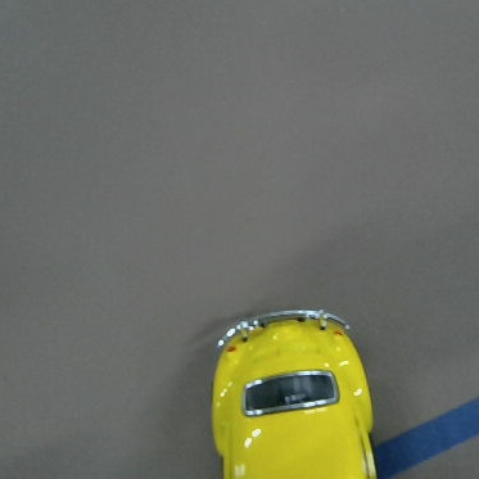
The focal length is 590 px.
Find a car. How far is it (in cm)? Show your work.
Position in the image: (292, 409)
Edges: (212, 394), (369, 394)
Size in pixels = 369 − 212 = 157 px
Real size ≈ 4.5 cm
Depth = focal length × real size / size in pixels = 590 × 4.5 / 157 = 16.9 cm
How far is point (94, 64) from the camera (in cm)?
22.8
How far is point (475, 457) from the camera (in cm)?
18.8
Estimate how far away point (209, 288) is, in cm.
20.3
